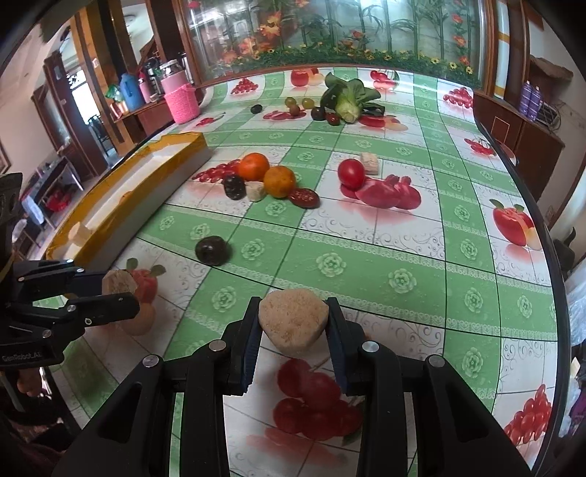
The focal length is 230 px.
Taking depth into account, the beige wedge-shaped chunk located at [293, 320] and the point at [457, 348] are 4.8 inches apart.
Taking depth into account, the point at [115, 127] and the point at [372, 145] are 96.0 inches apart.
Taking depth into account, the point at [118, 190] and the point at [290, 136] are 12.8 inches apart.
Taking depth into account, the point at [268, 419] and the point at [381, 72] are 23.9 inches apart.
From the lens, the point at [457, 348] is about 4.4 inches away.
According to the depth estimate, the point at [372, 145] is 10.8 inches from the camera.
